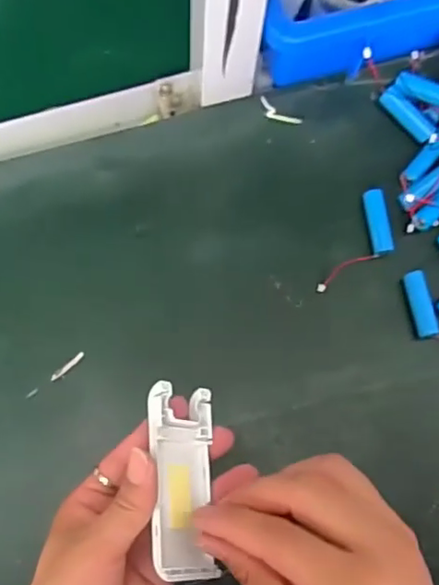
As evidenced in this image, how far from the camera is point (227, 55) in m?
0.435

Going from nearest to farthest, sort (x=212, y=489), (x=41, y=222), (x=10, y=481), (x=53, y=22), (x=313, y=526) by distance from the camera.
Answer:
(x=313, y=526) < (x=212, y=489) < (x=10, y=481) < (x=41, y=222) < (x=53, y=22)

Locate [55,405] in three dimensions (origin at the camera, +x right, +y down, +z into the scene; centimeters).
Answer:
(-12.6, 8.7, 41.5)

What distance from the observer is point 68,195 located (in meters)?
0.461

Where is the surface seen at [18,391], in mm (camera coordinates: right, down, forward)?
(-155, 76, 416)

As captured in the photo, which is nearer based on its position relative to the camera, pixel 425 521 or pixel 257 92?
pixel 425 521

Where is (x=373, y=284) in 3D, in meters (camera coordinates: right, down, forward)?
(0.114, -0.002, 0.452)

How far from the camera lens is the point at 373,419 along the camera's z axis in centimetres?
41.9

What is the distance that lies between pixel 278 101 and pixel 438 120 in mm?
121

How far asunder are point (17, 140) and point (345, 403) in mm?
345

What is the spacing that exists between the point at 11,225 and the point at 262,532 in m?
0.323

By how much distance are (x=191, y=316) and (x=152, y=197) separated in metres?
0.098

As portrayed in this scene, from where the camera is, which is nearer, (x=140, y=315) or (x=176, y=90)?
(x=140, y=315)

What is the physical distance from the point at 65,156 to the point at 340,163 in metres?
0.217

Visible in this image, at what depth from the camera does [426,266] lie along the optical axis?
459 mm

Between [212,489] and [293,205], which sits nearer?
[212,489]

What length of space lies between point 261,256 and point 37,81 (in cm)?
25.0

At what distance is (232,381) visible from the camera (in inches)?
16.72

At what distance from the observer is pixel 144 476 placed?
0.273 metres

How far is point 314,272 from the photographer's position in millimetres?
453

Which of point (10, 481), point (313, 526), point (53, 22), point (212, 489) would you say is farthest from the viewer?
point (53, 22)

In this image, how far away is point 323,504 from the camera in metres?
0.254

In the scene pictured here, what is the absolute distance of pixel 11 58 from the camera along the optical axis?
1.655 ft
